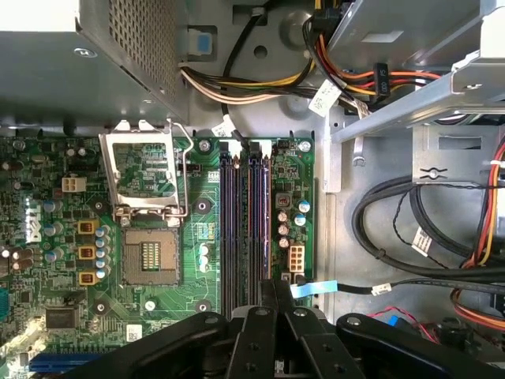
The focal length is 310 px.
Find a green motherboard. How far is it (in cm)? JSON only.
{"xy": [48, 197], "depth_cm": 22.4}
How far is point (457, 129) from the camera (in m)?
0.18
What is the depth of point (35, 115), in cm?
19.5
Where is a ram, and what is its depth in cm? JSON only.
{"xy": [249, 228], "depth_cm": 22.2}
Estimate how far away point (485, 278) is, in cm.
20.7
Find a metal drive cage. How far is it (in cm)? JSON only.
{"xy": [442, 88], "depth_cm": 9.7}
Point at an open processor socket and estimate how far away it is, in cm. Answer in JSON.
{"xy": [150, 257], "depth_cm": 22.7}
